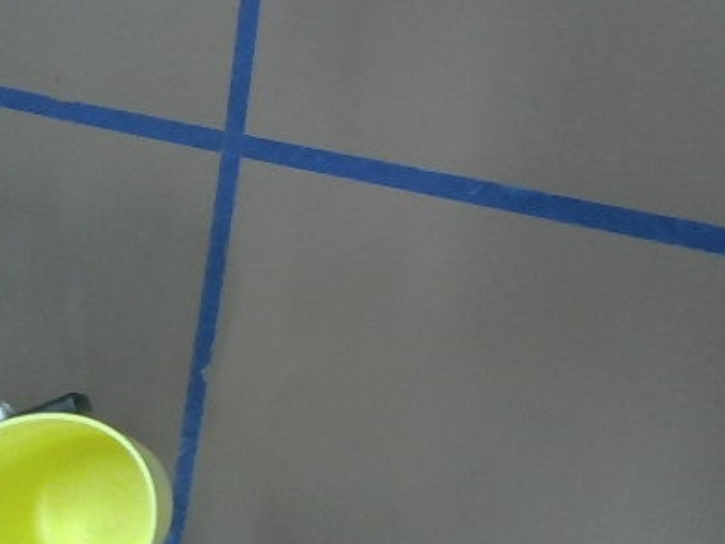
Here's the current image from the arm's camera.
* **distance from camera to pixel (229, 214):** 15 inches
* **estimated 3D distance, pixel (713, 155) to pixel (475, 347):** 4 inches
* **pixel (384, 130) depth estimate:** 13 inches
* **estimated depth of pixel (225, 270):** 15 inches
